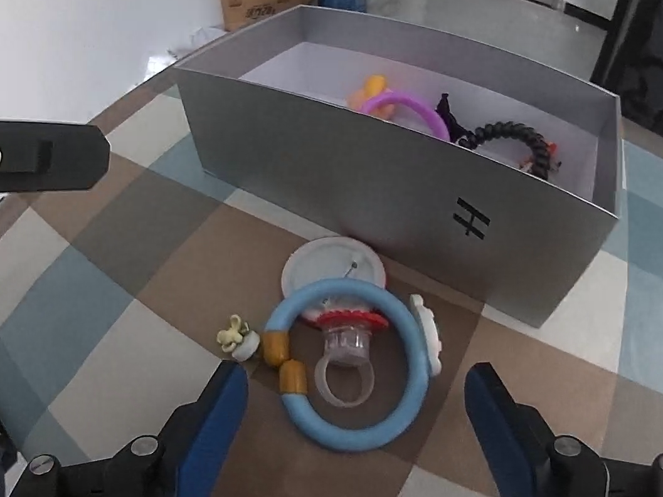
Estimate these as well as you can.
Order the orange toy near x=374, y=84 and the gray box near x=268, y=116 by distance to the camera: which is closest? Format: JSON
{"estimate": "gray box"}
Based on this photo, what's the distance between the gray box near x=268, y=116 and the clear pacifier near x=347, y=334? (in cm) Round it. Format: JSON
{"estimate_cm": 8}
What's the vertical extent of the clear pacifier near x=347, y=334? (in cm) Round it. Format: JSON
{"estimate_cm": 2}
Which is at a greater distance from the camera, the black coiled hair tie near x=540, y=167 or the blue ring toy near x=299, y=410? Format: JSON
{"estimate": "black coiled hair tie"}
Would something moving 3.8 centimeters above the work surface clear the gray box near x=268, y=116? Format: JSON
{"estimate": false}
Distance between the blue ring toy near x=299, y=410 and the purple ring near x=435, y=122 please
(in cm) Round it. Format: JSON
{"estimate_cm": 15}
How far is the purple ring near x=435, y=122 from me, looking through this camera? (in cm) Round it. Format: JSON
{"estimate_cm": 19}
